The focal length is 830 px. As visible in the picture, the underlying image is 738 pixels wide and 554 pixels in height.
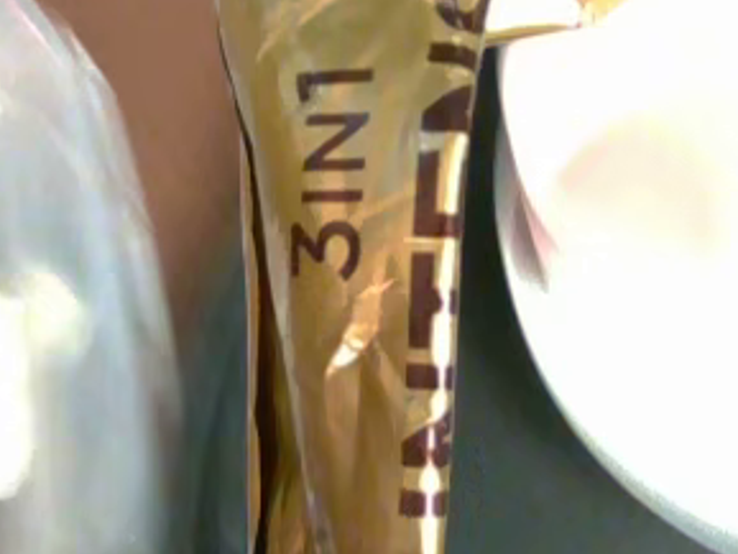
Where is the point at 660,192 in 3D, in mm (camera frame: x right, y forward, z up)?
(85, 250, 24)

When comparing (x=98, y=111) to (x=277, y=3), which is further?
(x=98, y=111)

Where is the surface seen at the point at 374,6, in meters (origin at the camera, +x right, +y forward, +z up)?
(0.000, 0.069, 0.022)

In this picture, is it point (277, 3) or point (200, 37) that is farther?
point (200, 37)

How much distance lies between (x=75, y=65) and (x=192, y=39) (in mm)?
42

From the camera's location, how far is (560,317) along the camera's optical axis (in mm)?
237

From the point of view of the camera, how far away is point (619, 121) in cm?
25.6

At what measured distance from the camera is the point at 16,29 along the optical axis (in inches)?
11.55

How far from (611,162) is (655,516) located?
0.103 metres

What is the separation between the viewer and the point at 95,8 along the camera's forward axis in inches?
11.73

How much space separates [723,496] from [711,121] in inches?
4.31

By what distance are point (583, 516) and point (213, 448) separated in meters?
0.108

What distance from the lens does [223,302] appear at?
25.9 cm

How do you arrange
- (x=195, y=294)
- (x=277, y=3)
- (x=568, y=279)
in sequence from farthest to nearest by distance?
(x=195, y=294)
(x=568, y=279)
(x=277, y=3)

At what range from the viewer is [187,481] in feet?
0.768

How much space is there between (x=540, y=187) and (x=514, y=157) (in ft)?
0.040

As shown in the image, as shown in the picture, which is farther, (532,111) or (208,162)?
(208,162)

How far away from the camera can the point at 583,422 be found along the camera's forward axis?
0.226 metres

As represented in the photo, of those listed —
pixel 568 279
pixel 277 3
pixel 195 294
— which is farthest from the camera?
pixel 195 294

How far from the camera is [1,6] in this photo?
11.72 inches

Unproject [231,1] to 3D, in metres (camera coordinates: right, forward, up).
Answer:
(-0.012, 0.075, 0.024)

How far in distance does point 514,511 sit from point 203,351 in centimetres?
10.4

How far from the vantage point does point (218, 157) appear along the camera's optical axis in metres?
0.278
